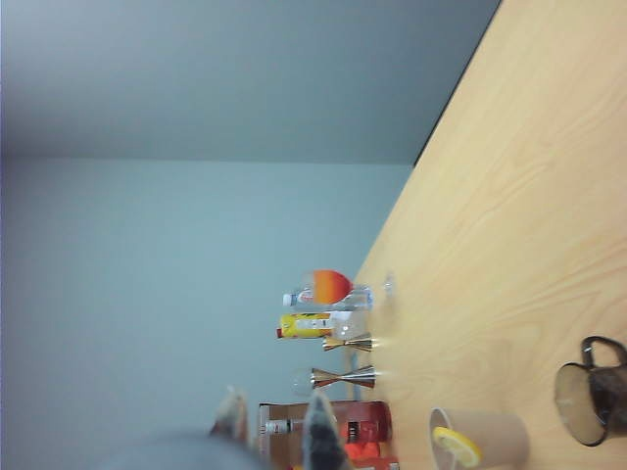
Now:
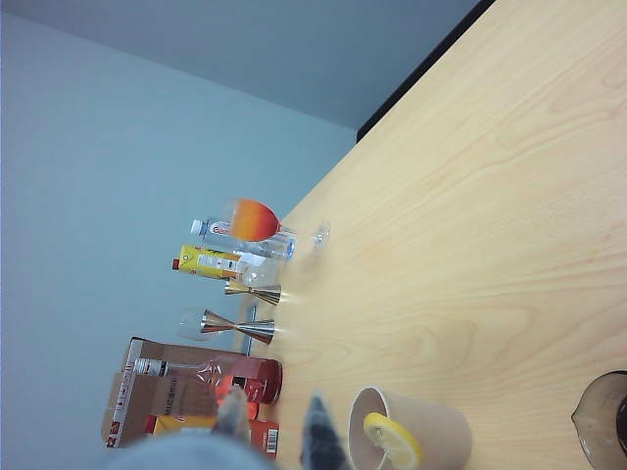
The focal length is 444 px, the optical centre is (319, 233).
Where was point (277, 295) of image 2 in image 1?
[369, 342]
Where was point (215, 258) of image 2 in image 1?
[309, 321]
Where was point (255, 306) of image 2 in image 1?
[354, 356]
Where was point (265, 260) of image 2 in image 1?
[351, 314]
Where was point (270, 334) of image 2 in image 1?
[372, 378]
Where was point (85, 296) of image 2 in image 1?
[214, 376]
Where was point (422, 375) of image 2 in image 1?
[485, 390]
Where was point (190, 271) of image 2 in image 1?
[292, 336]
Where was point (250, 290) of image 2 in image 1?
[345, 343]
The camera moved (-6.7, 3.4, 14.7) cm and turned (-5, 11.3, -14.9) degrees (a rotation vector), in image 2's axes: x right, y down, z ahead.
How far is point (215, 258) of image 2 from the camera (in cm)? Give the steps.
In image 1: (309, 321)
Lens distortion: small
Without the rotation = (309, 321) rotated by (5, -11.3, 14.9) degrees = (204, 266)
Shift in x = 204 − 215 = -11 px
Pixels from centre = 204 − 319 = -115 px
Depth = (focal length × move right − pixels from centre × move ahead) ÷ shift = (444 × (-6.7) − (-115) × 14.7) ÷ (-11) = (-2974.8 − (-1690.5)) ÷ (-11) = -1284.3 ÷ (-11) = 116.8 cm
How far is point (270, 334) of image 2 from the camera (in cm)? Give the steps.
In image 1: (372, 378)
Lens distortion: small
Without the rotation = (372, 378) rotated by (5, -11.3, 14.9) degrees = (251, 334)
Shift in x = 251 − 270 = -19 px
Pixels from centre = 251 − 319 = -68 px
Depth = (focal length × move right − pixels from centre × move ahead) ÷ shift = (444 × (-6.7) − (-68) × 14.7) ÷ (-19) = (-2974.8 − (-999.6)) ÷ (-19) = -1975.2 ÷ (-19) = 104.0 cm
